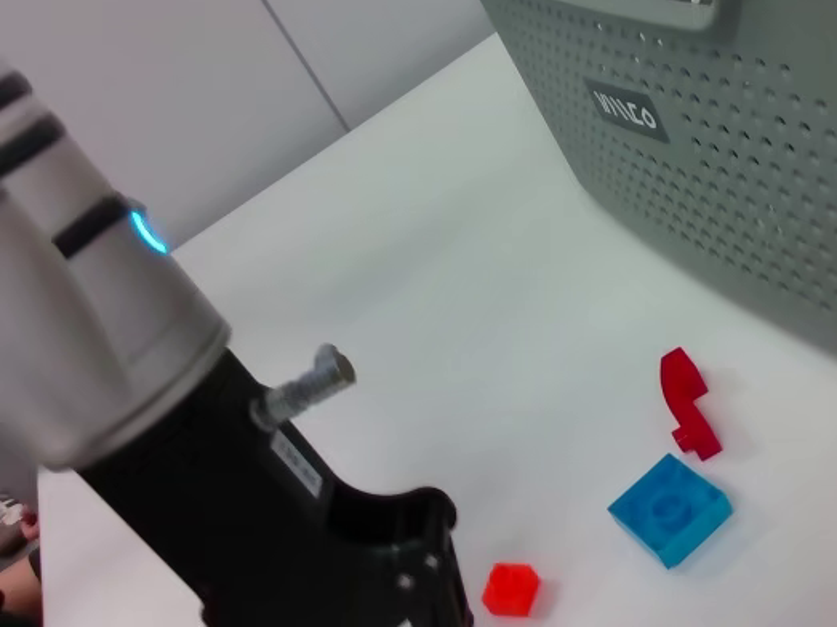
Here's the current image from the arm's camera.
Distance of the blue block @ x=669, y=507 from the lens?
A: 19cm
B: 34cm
B
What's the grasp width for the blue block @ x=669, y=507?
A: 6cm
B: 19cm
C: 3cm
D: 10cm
C
